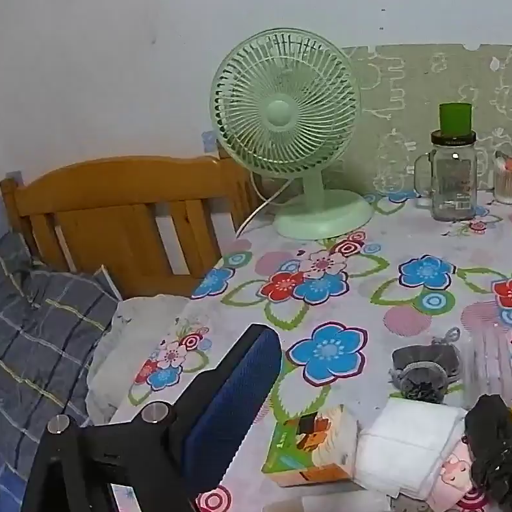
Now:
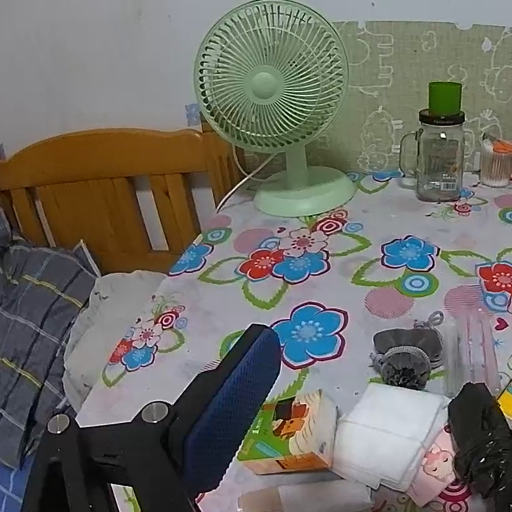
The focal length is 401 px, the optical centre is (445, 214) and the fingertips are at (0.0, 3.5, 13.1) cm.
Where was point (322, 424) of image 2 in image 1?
[344, 437]
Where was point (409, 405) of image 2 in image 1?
[427, 417]
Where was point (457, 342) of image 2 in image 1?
[473, 357]
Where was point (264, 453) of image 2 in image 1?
[287, 465]
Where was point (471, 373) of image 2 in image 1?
[487, 386]
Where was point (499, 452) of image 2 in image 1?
out of view
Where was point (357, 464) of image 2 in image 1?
[378, 475]
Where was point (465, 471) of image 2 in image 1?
[481, 479]
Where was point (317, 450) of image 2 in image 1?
[339, 462]
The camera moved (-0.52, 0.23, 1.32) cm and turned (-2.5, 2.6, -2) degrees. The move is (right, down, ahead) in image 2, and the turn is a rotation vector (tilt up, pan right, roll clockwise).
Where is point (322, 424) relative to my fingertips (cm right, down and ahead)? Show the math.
Same point in image 1: (344, 437)
Lens distortion: too large to triangulate
Depth ≈ 23.1 cm
Right of the camera ≈ -8.1 cm
Down from the camera ≈ 13.9 cm
Offset = (right, down, depth) - fingertips = (-8.1, 13.9, 23.1) - (0.0, 3.5, 13.1) = (-8.1, 10.4, 10.0) cm
Between the fingers? no
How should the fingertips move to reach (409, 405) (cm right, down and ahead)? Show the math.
Same point in image 1: (427, 417)
Lens distortion: too large to triangulate
Depth ≈ 26.9 cm
Right of the camera ≈ -2.6 cm
Down from the camera ≈ 13.9 cm
Offset = (right, down, depth) - fingertips = (-2.6, 13.9, 26.9) - (0.0, 3.5, 13.1) = (-2.6, 10.4, 13.8) cm
Between the fingers? no
